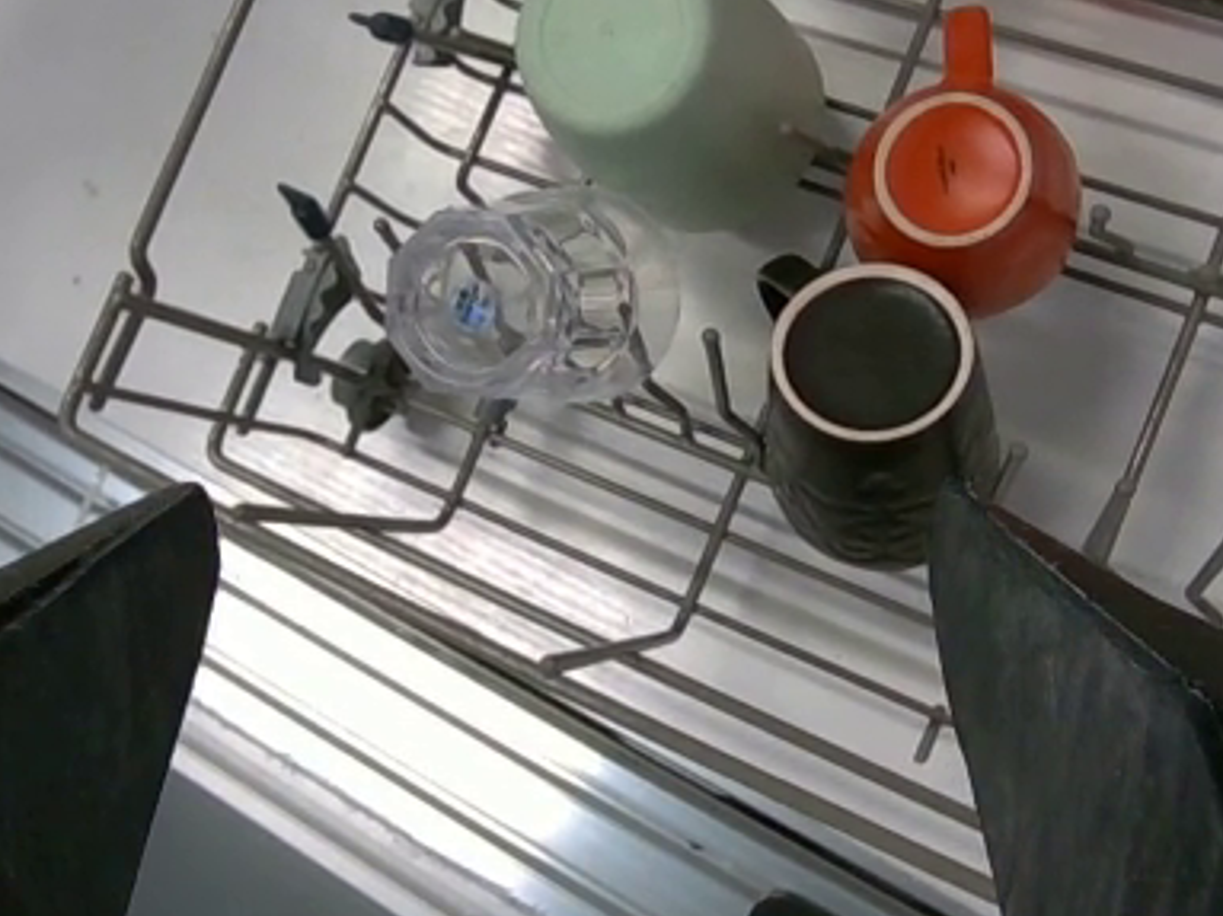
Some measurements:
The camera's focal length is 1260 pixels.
Measuring horizontal pixel position from the image's left edge, is the pale green cup at x=672, y=84 farther from that edge than the small orange cup at x=962, y=180?
A: yes
B: no
B
Seen by the camera, which item is not farther left, the dark brown mug or the pale green cup at x=672, y=84?
A: the dark brown mug
B: the pale green cup
A
Would a line sliding down from the top of the photo reach the dark brown mug before the pale green cup at x=672, y=84?
A: yes
B: no
B
Turning the image 90 degrees counterclockwise, in which half would the dark brown mug land, bottom or top?
A: bottom
B: top
B
Which of the dark brown mug or the pale green cup at x=672, y=84 would a wiper moving upward from the image's bottom border reach sooner?
A: the pale green cup
B: the dark brown mug
B
